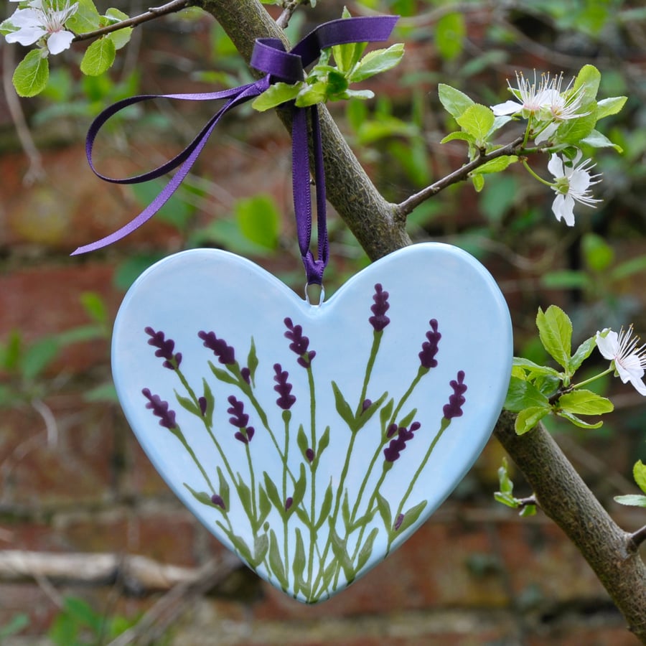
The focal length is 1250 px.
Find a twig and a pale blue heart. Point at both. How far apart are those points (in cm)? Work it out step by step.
Twig: pixel (454, 177), depth ≈ 36.8 cm
Pale blue heart: pixel (314, 401), depth ≈ 38.6 cm
Gap across the image ≈ 7.9 cm
Depth gap = 38.6 - 36.8 = 1.8 cm
Straight-line distance = sqrt(gap across the image^2 + depth gap^2) = sqrt(7.9^2 + 1.8^2) = 8.1 cm
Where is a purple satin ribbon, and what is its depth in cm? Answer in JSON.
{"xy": [235, 96], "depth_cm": 38.1}
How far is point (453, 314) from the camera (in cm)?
37.6
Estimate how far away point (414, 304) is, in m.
0.379
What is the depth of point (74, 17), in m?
0.372
